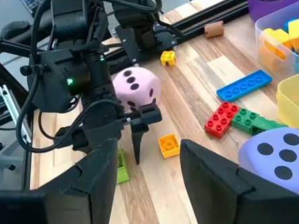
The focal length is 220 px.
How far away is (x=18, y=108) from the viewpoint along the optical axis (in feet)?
1.670

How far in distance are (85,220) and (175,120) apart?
15.42 inches

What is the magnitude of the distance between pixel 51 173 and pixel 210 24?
501mm

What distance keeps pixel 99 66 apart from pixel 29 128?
1.126 ft

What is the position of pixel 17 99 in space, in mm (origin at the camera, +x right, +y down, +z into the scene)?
(-337, -33, 532)

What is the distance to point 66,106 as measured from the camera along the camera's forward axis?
0.892 feet

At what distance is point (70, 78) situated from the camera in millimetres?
269

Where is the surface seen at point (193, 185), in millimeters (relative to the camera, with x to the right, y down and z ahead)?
(18, 30, 91)

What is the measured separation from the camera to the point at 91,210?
6.0 centimetres

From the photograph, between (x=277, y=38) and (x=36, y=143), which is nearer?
(x=277, y=38)

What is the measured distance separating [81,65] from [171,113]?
0.740ft

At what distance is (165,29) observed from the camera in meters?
0.588

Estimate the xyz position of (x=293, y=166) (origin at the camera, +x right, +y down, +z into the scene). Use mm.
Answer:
(162, 61, 264)

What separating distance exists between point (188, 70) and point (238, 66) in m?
0.103

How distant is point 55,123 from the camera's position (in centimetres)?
52.4

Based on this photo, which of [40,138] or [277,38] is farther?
[40,138]

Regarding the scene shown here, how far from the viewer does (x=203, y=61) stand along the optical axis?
1.716 ft

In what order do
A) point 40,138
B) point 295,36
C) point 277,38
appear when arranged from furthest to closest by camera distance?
1. point 40,138
2. point 277,38
3. point 295,36

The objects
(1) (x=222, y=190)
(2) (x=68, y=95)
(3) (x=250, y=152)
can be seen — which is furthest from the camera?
(3) (x=250, y=152)

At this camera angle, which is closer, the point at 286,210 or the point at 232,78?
the point at 286,210

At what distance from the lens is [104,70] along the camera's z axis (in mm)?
318

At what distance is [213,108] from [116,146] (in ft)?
1.195

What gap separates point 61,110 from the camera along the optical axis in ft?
0.896
